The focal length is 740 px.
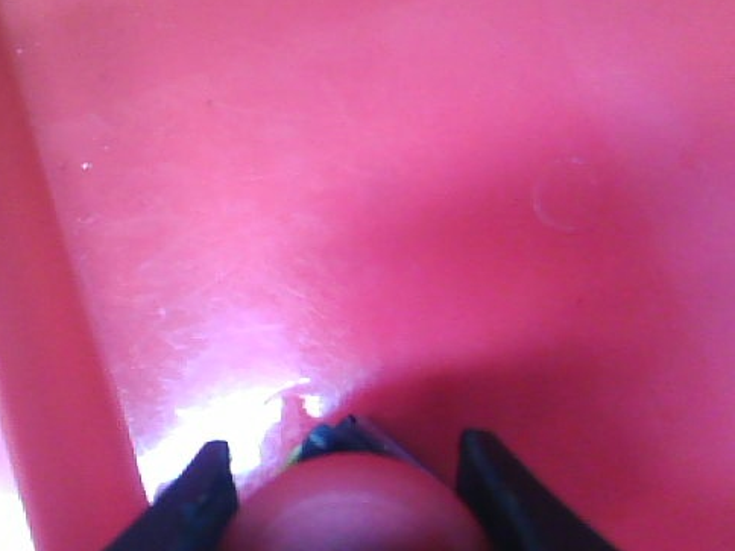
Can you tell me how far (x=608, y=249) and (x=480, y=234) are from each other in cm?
2.8

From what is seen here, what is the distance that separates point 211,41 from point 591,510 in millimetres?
135

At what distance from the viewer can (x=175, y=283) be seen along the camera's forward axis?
169 mm

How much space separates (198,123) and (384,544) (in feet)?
0.38

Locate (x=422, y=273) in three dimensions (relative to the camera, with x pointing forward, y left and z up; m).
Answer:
(0.167, -0.012, 0.000)

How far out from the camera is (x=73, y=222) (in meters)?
0.17

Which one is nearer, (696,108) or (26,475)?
(26,475)

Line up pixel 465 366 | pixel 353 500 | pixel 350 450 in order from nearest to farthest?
pixel 353 500 → pixel 350 450 → pixel 465 366

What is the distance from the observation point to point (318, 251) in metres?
0.17

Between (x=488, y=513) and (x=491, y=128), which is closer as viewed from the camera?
(x=488, y=513)

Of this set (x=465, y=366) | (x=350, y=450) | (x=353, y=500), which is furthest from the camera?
(x=465, y=366)

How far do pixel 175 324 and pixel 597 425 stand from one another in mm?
96

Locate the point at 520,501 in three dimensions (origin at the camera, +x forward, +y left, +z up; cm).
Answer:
(9.0, -1.9, -2.7)

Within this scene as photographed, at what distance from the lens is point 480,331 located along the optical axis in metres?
0.17

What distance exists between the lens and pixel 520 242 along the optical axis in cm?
16.8

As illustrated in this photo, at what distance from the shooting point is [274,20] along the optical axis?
0.17 metres

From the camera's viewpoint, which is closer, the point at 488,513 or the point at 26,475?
the point at 488,513

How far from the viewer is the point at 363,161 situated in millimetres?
171

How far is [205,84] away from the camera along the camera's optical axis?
0.570 ft

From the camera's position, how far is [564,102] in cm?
17.1

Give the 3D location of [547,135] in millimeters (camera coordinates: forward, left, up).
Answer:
(170, -41, 31)

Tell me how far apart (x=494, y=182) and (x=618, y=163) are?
28mm

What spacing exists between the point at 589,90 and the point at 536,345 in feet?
0.19
